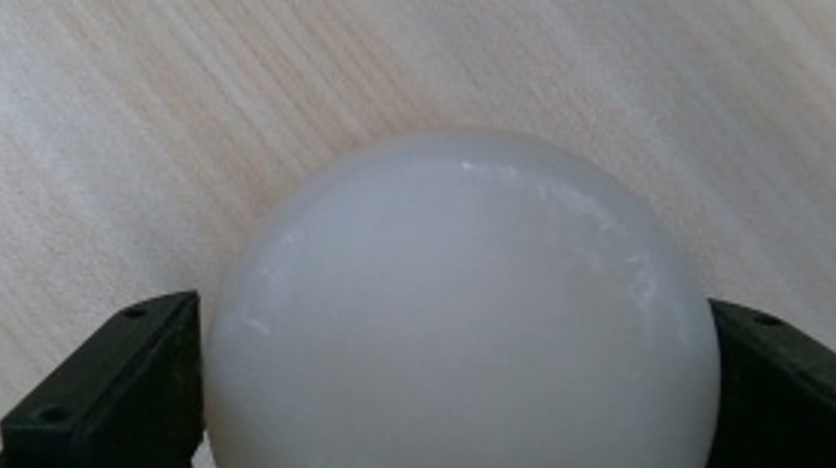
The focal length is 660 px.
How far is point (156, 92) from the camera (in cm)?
10.8
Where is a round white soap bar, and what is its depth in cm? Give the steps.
Position in the image: (460, 363)
Endpoints: (208, 384), (715, 384)
Size in pixels = 715 - 208 = 507 px
Actual size ≈ 5.7 cm
Depth = focal length * actual size / size in pixels = 660 * 5.7 / 507 = 7.4 cm
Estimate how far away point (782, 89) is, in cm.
11.0
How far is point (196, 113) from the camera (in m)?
0.109
